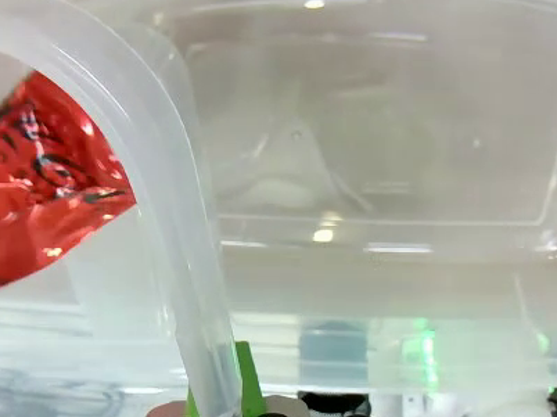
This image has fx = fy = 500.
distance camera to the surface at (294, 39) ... 26.7 centimetres
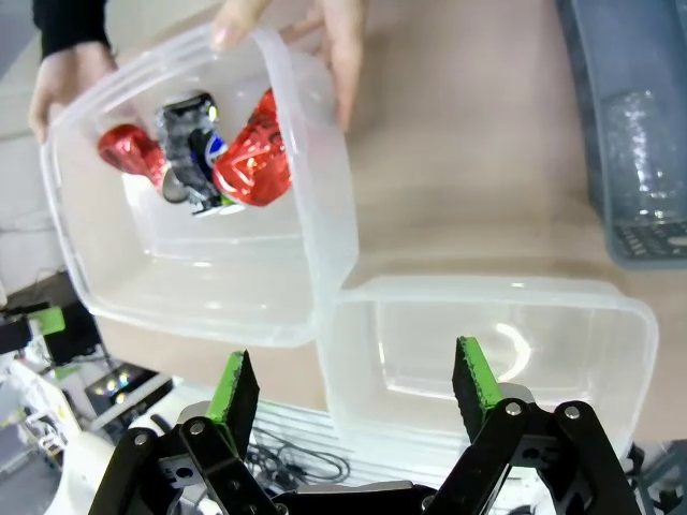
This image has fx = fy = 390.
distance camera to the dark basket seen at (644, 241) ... 25.1 centimetres
